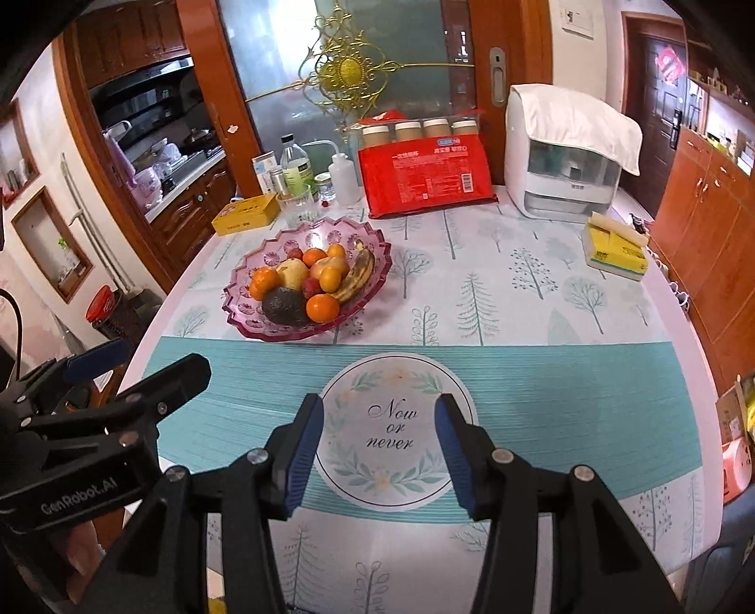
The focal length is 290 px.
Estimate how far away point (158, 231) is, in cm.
110.9
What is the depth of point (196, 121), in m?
1.507
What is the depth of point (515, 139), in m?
0.449
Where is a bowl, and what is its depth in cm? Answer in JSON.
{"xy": [245, 312], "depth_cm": 41.6}
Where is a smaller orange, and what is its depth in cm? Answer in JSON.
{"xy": [265, 278], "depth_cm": 40.1}
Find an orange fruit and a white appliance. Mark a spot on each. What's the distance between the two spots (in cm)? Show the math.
Orange fruit: at (323, 308), depth ≈ 37.9 cm
White appliance: at (570, 146), depth ≈ 36.1 cm
Difference across the image ≈ 51.7 cm
Depth difference = 37.9 − 36.1 = 1.8 cm
Total distance = √(difference across the image² + depth difference²) = √(51.7² + 1.8²) = 51.7 cm
